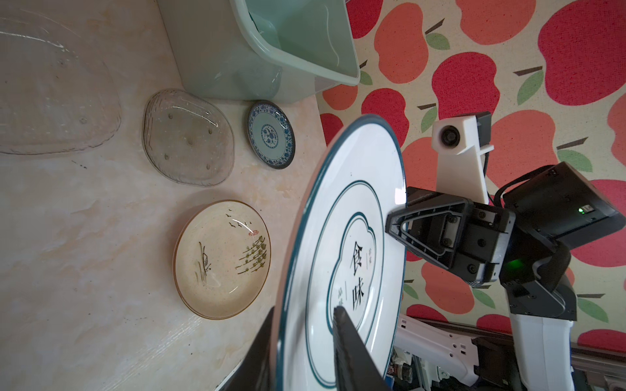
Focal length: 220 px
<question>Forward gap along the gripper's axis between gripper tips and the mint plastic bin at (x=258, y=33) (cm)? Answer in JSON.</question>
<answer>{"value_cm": 24.3}</answer>
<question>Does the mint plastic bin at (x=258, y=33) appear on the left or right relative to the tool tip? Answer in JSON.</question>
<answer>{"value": "left"}</answer>
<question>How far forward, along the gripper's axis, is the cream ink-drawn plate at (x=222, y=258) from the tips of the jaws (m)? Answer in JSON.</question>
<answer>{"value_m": 0.235}</answer>
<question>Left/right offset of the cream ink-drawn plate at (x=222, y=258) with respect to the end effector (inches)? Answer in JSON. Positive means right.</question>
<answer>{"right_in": -5.8}</answer>
